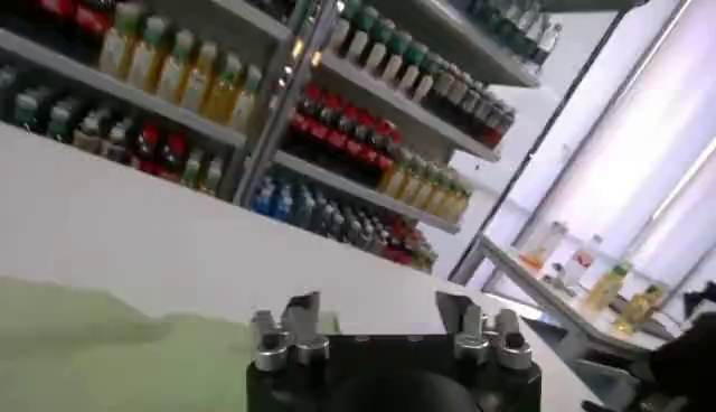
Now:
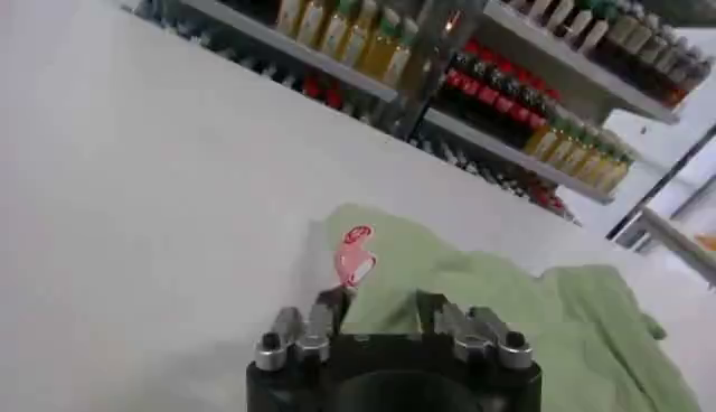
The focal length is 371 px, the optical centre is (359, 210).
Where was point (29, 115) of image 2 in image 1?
out of view
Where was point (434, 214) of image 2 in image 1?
[192, 270]
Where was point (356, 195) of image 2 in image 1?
[69, 259]
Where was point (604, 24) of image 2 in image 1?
[430, 78]
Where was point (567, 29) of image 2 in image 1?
[400, 81]
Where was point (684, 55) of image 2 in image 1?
[493, 106]
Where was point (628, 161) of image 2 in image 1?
[466, 195]
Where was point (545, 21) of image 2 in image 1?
[380, 74]
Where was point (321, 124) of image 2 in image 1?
[69, 177]
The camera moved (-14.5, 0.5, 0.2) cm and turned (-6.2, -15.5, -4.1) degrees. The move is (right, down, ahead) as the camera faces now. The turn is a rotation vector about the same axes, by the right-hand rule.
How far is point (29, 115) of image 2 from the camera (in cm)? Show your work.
Same point in image 1: out of view, so can't triangulate
Depth by eye ~ 23.4 cm
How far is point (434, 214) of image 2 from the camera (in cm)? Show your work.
Same point in image 1: (192, 270)
Lens distortion: small
With the camera's turn undone = (192, 270) rotated by (6.2, 15.5, 4.1) degrees = (301, 219)
Disparity in x = 301 - 434 = -133 px
Pixels from centre = 301 - 359 = -58 px
Depth = (focal length * move right - pixels from centre * move ahead) / disparity = (371 * (-14.5) - (-58) * 0.2) / (-133) = (-5379.5 - (-11.6)) / (-133) = -5367.9 / (-133) = 40.4 cm
